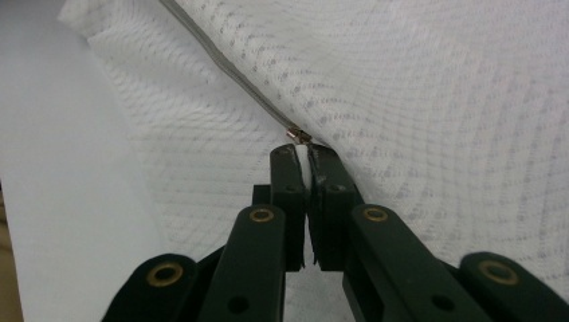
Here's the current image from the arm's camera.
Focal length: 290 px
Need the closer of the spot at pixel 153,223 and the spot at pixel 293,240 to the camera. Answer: the spot at pixel 293,240
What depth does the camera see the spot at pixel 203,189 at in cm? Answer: 14.0 cm
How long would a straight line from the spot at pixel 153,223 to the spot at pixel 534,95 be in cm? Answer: 17.6 cm
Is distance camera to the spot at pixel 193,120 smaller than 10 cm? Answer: nope
